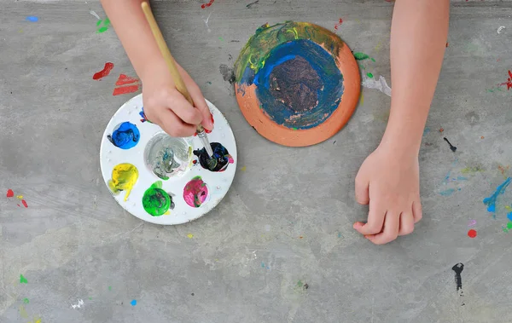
Say how far the white round palette at x=149, y=178 is from the spot at x=206, y=228. [cm]
Answer: 9.8 centimeters
camera to the spot at x=240, y=199 distance pls
[cm]
Answer: 85.2 centimeters
Does the terracotta clay plate sit beyond the 40 centimeters mark from the camera?
Answer: Yep
I'd like the distance from the camera to the white round palette. [cm]
Answer: 82.1 centimeters
Report the depth value at the spot at x=206, y=228. [cm]
Answer: 85.0 centimeters
What's the depth to the spot at x=505, y=40, in cm?
Answer: 85.4 centimeters
How far off is the spot at x=198, y=51 from whoever took this picture, in cm?
Answer: 85.9 centimeters
Determine the distance from the terracotta clay plate at x=296, y=83 to the spot at x=198, y=51. [cm]
Answer: 13.5 centimeters
